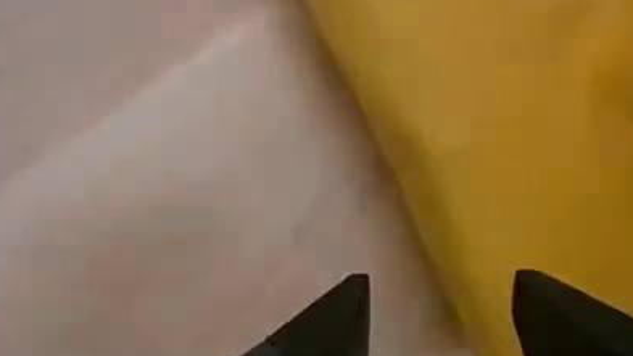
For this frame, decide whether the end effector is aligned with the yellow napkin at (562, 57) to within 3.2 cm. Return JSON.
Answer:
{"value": false}
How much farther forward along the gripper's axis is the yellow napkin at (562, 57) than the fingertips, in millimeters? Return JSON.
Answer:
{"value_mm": 57}
